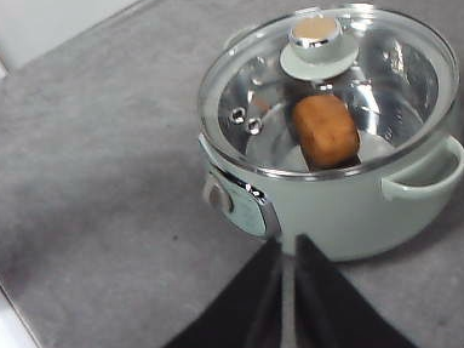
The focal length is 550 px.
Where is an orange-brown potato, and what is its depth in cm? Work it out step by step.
Pixel: (328, 137)
Edge pixels: (299, 138), (351, 121)
Span in the image = √((351 - 299)² + (138 - 121)²) = 55 px
True span ≈ 5.3 cm
Distance = focal length · true span / span in the image = 550 · 5.3 / 55 = 53.0 cm
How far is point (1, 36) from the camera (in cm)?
152.1
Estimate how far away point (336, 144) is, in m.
0.508
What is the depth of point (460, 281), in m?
0.483
